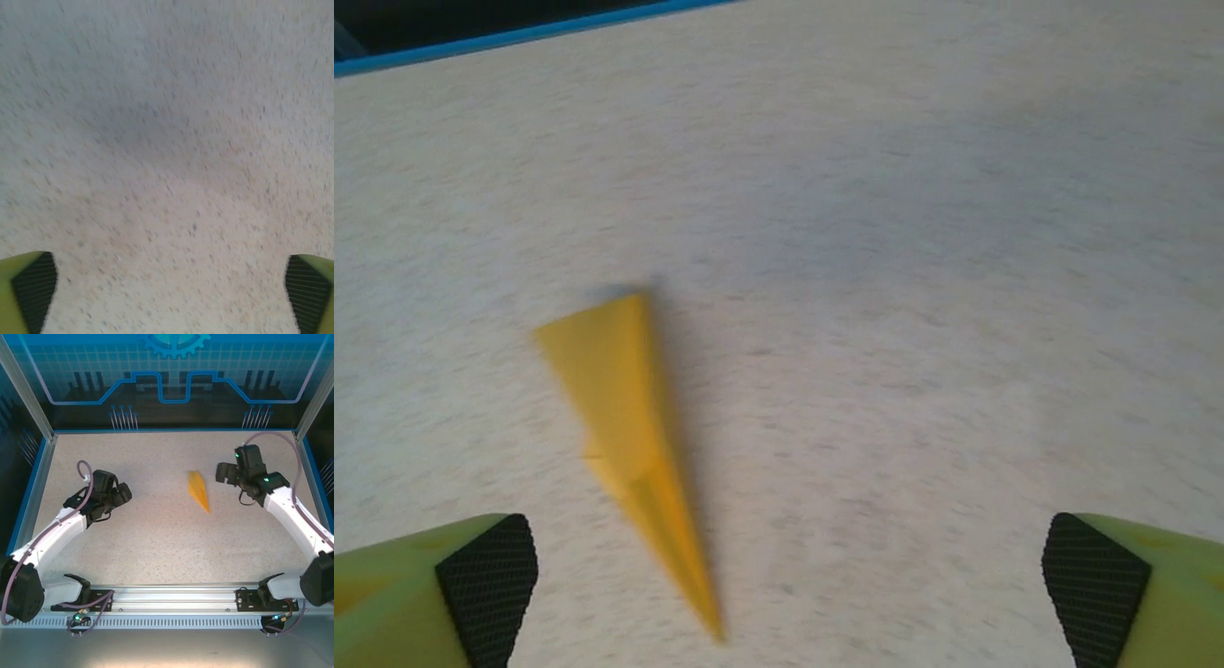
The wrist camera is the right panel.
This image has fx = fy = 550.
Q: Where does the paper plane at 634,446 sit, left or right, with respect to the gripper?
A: The answer is left.
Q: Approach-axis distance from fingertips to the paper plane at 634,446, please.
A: The paper plane at 634,446: 6.2 inches.
